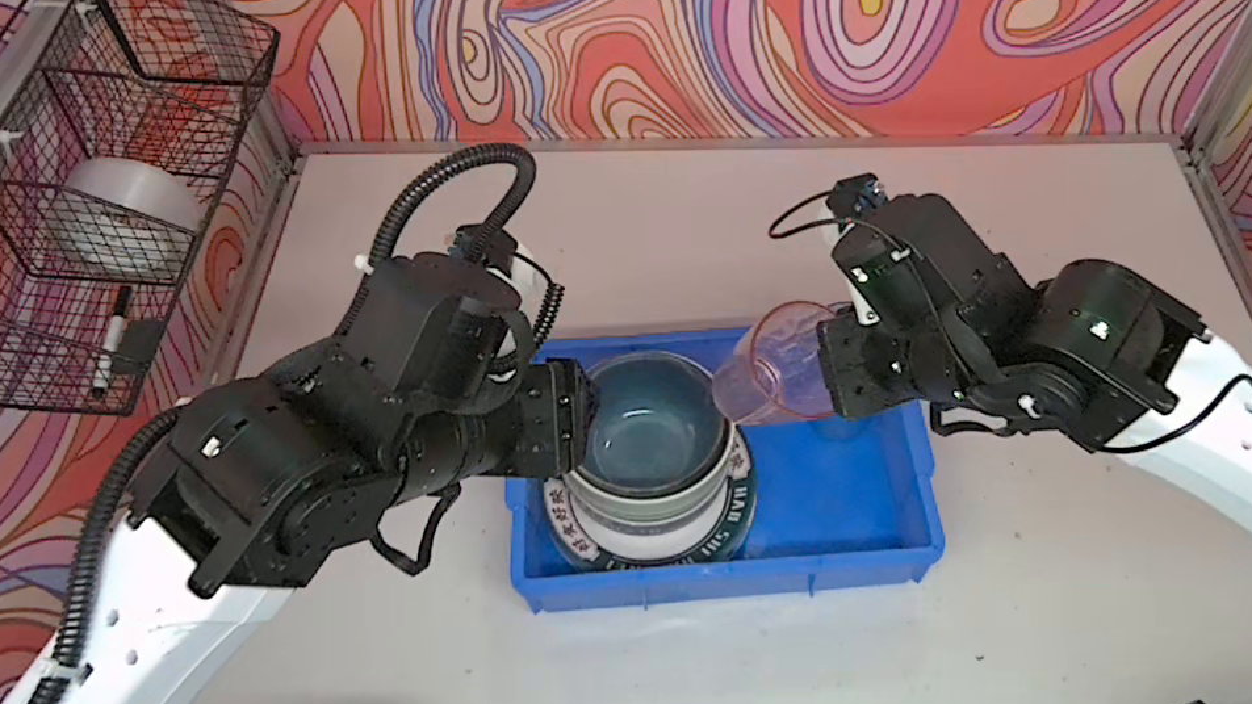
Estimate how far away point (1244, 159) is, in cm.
121.6
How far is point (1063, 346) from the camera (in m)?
0.450
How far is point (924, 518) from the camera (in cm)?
82.1
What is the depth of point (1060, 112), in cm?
127.4
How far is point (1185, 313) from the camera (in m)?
0.468
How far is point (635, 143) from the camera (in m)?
1.280
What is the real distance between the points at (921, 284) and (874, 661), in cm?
49.9
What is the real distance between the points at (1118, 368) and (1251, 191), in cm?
91.7
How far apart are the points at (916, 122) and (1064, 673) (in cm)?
69.2
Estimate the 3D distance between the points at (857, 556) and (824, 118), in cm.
62.8
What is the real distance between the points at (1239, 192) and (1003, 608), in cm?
67.4
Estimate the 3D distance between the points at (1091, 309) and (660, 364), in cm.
46.9
